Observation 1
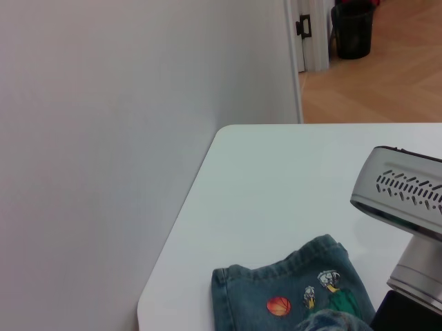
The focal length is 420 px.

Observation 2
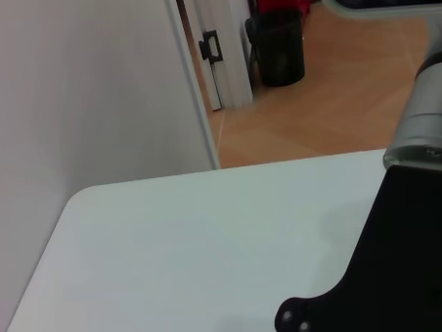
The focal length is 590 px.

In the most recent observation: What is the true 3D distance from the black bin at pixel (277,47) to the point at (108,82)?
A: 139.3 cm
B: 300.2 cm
A
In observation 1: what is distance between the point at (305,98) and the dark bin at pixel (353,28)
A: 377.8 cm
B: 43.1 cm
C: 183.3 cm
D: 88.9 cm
B
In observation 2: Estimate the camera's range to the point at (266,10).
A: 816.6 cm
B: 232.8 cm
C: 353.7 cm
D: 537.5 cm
B
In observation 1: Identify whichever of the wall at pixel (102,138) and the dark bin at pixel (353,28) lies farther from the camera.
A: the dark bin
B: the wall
A
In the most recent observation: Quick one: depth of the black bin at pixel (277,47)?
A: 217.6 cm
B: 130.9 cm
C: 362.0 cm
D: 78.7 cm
A
